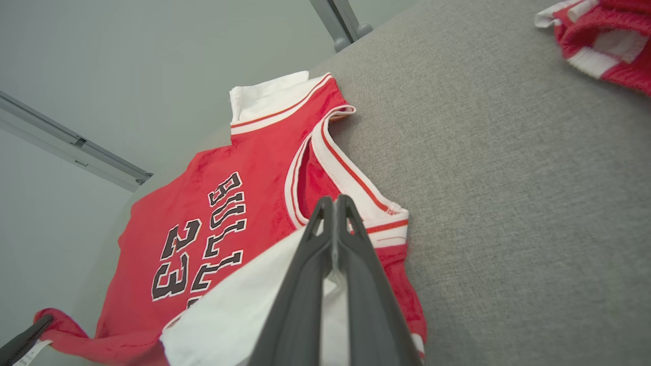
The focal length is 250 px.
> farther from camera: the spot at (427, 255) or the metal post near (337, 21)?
The metal post near (337, 21)
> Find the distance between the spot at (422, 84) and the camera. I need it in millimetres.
Around 215 millimetres
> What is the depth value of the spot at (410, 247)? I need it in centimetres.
Around 15.3 centimetres
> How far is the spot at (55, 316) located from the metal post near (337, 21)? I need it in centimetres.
Around 76.7 centimetres
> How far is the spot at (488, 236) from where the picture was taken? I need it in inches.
Around 5.3 inches
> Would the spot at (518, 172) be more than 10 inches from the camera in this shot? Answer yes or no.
No
